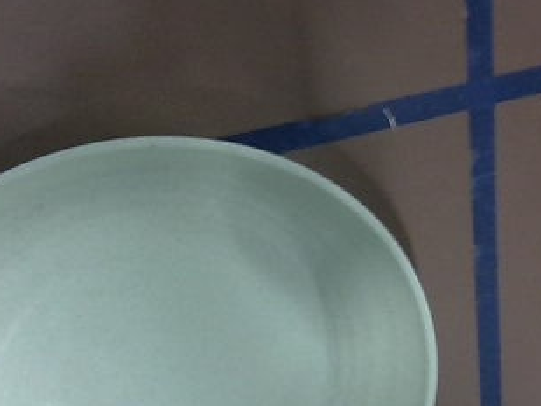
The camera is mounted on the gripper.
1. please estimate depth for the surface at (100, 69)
Its depth is about 24.6 centimetres.
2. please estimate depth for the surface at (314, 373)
Its depth is about 30.1 centimetres.
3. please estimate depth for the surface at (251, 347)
Its depth is about 29.0 centimetres.
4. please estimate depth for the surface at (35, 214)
Its depth is about 25.0 centimetres.
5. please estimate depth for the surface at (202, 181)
Its depth is about 25.9 centimetres.
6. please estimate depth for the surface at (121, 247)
Its depth is about 26.4 centimetres.
